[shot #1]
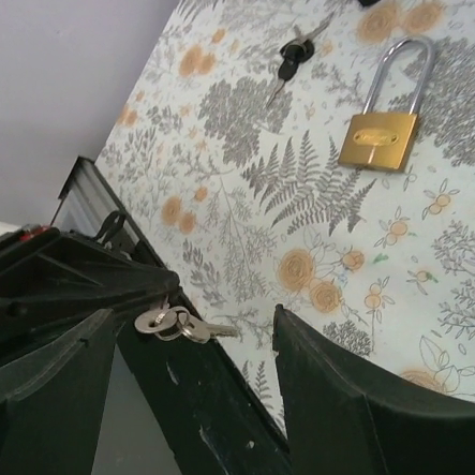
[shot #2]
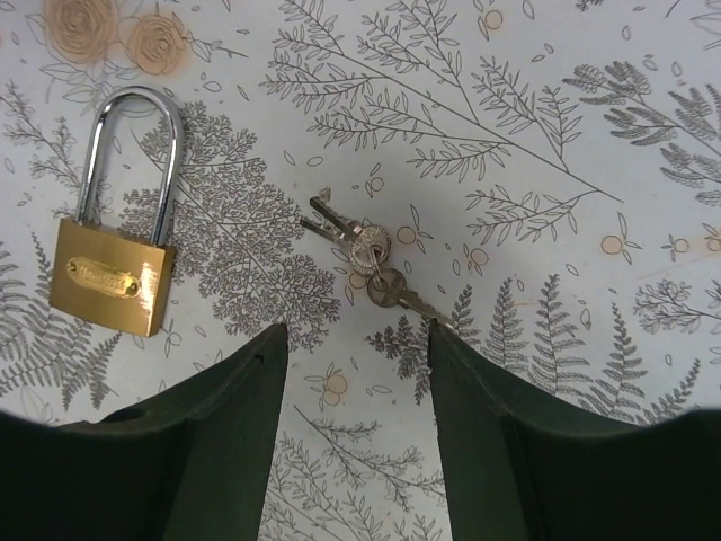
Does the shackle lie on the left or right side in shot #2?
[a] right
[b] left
[b] left

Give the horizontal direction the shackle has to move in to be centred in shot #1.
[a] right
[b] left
[b] left

